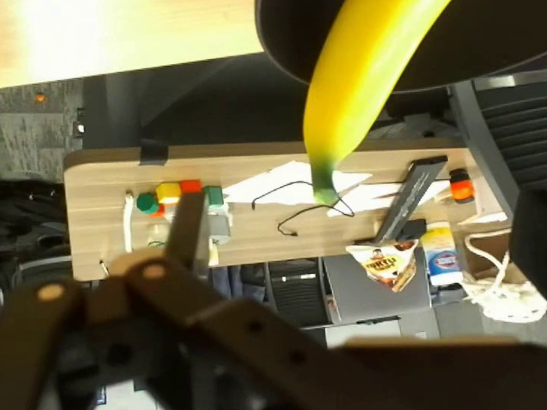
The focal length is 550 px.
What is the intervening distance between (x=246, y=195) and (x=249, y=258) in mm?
697

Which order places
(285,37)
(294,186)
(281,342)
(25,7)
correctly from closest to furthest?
(281,342) < (285,37) < (25,7) < (294,186)

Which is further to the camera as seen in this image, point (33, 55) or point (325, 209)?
point (325, 209)

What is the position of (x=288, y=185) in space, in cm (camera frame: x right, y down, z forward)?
(3.4, -4.3, 122.1)

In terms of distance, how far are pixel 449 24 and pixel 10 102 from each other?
2.21 metres

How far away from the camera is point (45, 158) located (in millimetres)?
2809

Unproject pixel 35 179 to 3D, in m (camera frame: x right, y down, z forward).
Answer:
(-1.352, -0.144, 3.080)

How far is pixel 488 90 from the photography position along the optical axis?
113.2 cm

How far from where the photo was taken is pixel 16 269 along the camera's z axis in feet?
12.59

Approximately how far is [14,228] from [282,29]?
12.626ft

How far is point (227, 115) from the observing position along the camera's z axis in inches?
51.51

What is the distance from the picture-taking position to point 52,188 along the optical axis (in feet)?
10.69

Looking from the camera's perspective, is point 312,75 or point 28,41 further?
point 28,41

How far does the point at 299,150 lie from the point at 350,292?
1.23m

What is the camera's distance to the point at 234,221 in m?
1.44

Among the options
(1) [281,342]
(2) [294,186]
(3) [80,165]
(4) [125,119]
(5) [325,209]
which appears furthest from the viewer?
(5) [325,209]

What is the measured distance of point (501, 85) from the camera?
113.8cm

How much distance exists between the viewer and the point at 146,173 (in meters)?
1.03

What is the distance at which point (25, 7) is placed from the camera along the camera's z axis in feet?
0.88

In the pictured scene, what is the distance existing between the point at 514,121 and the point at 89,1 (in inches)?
40.13

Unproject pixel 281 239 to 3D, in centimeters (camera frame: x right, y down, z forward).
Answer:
(2.3, 10.5, 171.0)

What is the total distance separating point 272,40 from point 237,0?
7.7 cm

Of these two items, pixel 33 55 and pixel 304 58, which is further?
pixel 33 55
